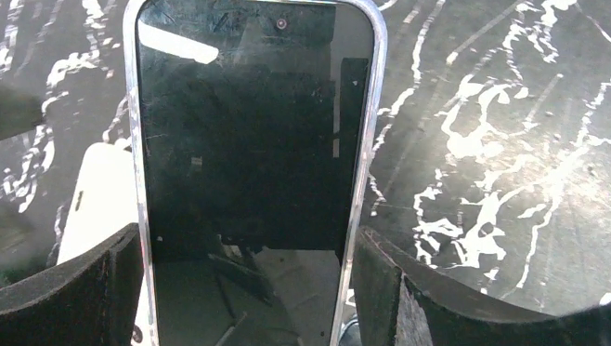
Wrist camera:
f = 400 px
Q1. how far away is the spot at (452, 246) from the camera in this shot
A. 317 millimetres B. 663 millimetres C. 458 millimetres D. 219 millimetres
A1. D. 219 millimetres

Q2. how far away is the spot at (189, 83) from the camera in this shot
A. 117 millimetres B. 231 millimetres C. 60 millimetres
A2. A. 117 millimetres

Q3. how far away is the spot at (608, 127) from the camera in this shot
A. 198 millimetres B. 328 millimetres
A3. A. 198 millimetres

